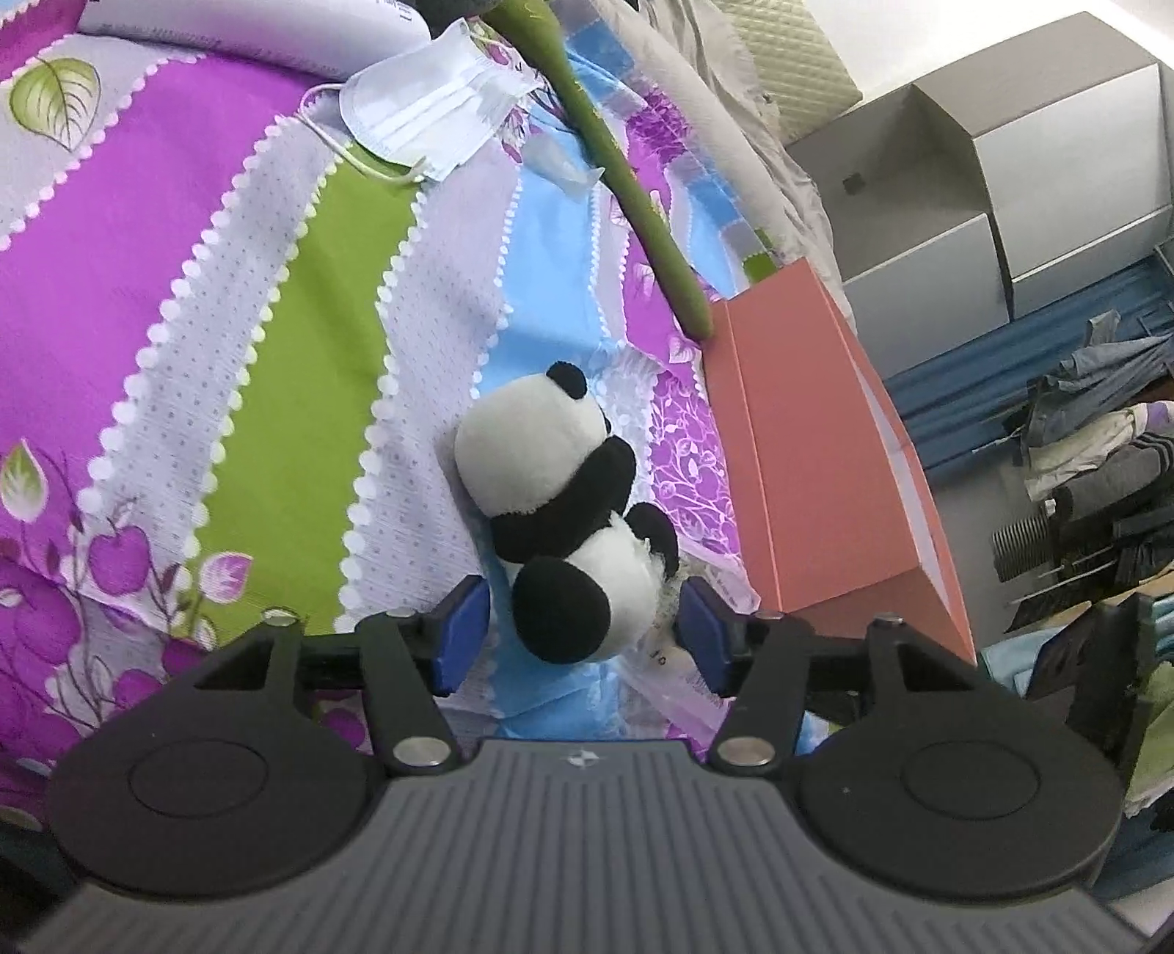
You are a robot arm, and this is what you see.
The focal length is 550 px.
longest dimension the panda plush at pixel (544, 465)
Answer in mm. I'd put the panda plush at pixel (544, 465) at 86 millimeters.
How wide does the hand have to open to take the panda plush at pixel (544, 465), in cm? 4.5 centimeters
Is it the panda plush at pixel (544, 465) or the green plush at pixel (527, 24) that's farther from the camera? The green plush is farther.
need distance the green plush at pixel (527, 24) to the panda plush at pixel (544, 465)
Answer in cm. Around 49.7 centimeters.
